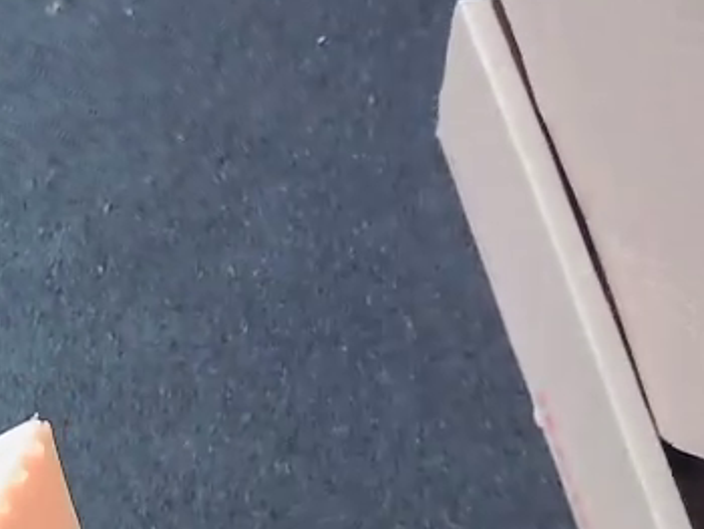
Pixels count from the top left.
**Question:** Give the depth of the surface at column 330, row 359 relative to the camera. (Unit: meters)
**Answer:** 0.281 meters.

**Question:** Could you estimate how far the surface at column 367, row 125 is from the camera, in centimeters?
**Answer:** 29.3 centimeters.

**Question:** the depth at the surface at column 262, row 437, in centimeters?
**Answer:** 27.8 centimeters.

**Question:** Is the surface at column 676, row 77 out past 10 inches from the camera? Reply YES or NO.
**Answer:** NO.

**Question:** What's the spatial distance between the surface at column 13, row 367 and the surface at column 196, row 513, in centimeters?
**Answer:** 6.3 centimeters.

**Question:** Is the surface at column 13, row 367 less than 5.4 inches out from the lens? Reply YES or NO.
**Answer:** NO.

